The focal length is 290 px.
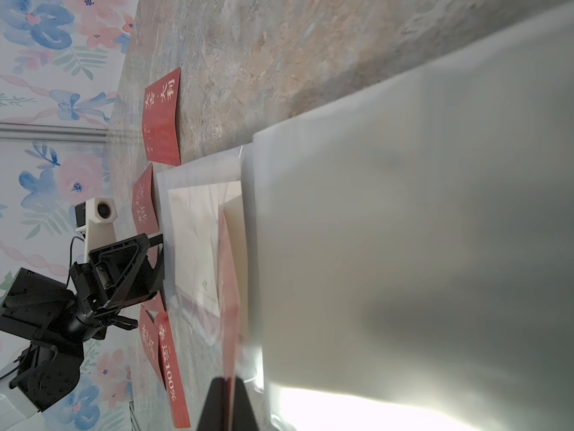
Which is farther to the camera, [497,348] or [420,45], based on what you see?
[420,45]

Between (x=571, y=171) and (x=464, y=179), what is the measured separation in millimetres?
19

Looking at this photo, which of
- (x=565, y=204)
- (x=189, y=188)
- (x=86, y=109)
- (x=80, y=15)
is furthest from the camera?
(x=86, y=109)

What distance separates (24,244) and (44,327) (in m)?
0.495

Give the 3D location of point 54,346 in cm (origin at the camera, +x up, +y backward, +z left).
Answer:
(-15.8, -32.2, 30.0)

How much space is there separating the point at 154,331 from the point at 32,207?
554mm

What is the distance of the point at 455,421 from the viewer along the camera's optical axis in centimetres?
9.7

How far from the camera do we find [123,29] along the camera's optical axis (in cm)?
46.8

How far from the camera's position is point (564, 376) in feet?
0.264

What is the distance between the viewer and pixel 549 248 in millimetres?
81

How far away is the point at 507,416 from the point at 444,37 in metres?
0.107

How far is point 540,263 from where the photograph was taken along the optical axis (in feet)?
0.269

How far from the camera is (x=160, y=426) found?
453mm

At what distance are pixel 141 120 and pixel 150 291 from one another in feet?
0.796

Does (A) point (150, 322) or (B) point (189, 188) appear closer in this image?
(B) point (189, 188)

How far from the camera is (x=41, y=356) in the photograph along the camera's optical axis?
1.053 ft

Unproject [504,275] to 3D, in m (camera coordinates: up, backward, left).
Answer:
(-0.015, -0.087, -0.055)

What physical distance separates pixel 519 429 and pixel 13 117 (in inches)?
37.26

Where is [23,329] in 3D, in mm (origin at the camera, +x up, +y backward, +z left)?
(-131, -299, 324)

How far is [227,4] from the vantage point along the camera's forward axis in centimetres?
21.0

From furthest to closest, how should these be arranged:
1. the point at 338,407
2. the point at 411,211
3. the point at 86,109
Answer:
the point at 86,109, the point at 338,407, the point at 411,211

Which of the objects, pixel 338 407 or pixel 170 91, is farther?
pixel 170 91

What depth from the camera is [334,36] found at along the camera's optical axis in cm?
14.1
